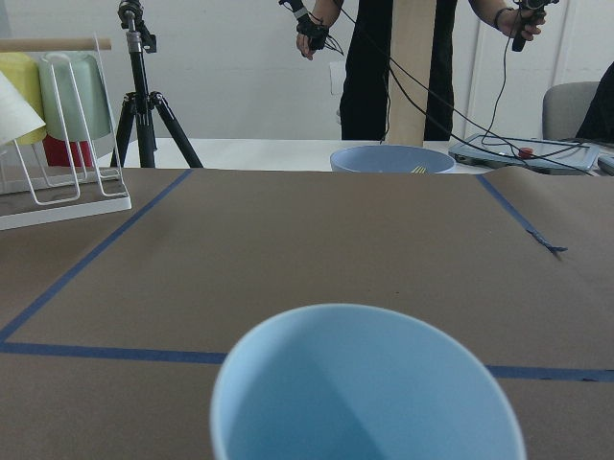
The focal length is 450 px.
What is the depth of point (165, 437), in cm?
21.6
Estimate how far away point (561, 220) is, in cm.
46.0
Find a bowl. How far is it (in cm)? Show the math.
Position in the image: (366, 158)
Endpoints: (330, 158), (453, 159)
Size in pixels = sqrt((453 - 330)^2 + (159 - 158)^2) = 123 px
Actual size: about 19.6 cm
Distance = focal length * actual size / size in pixels = 450 * 19.6 / 123 = 71.7 cm
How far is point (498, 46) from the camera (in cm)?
221.6
